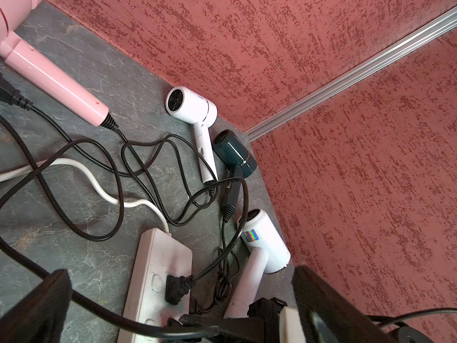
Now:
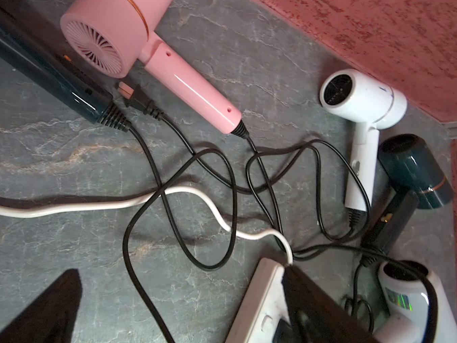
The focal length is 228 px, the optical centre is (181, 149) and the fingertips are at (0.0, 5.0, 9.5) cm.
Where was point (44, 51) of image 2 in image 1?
out of view
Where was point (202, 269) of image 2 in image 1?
[97, 243]
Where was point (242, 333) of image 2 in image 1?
[135, 298]
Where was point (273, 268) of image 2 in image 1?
[152, 231]
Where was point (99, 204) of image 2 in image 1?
out of view
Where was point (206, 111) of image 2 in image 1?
[76, 105]
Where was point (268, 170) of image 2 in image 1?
[141, 158]
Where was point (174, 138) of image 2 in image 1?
[47, 130]
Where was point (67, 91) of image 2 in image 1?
out of view
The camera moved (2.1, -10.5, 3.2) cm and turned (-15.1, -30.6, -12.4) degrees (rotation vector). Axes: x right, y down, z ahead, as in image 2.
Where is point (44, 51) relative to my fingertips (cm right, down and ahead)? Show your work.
In image 1: out of view, so can't triangulate
Depth ~ 19.0 cm
Right of the camera ~ -11.4 cm
Down from the camera ~ -7.7 cm
From the fingertips = (right, down, depth) - fingertips = (-11.4, -7.7, 19.0) - (0.0, 5.0, 9.5) = (-11.4, -12.7, 9.5) cm
Would closing now pinch that exact spot? no
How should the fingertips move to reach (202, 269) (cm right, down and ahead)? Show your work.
In image 1: (97, 243)
Lens distortion: small
With the camera's turn undone = (97, 243) rotated by (15.1, 30.6, 12.4) degrees = (214, 169)
Parallax in y = 169 - 269 = -100 px
Pixels from centre = 169 - 149 = 20 px
Depth = (focal length * move down - pixels from centre * move ahead) / parallax = (228 * (-10.5) - 20 * 3.2) / (-100) = (-2394 - 64) / (-100) = -2458 / (-100) = 24.6 cm
Right of the camera ~ 2.3 cm
Down from the camera ~ 12.0 cm
From the fingertips = (right, down, depth) - fingertips = (2.3, 12.0, 24.6) - (0.0, 5.0, 9.5) = (2.3, 7.0, 15.1) cm
Would closing now pinch that exact spot? no
